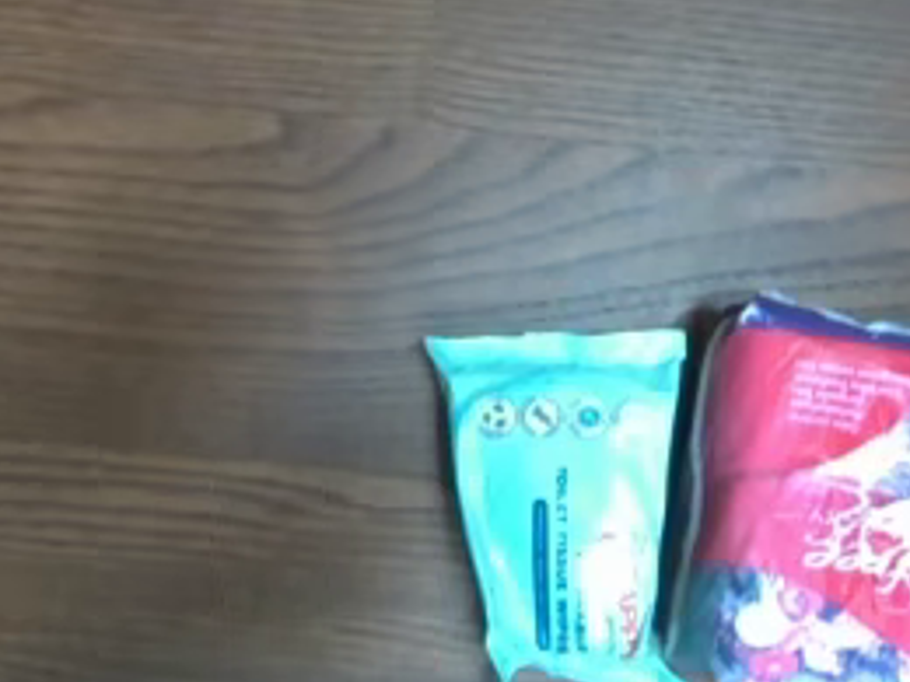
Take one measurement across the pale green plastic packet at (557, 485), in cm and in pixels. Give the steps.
Physical span ≈ 11.5 cm
Edge pixels: (556, 333), (559, 676)
Span in pixels = √((559 − 556)² + (676 − 333)²) = 343 px
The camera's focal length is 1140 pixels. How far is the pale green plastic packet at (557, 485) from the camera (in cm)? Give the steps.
Distance = focal length × physical span ÷ span in pixels = 1140 × 11.5 ÷ 343 = 38.2 cm
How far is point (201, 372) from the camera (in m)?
0.400
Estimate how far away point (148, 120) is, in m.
0.400
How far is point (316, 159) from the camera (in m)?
0.402
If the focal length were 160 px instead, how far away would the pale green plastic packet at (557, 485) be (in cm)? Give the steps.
Distance = focal length × physical span ÷ span in pixels = 160 × 11.5 ÷ 343 = 5.4 cm
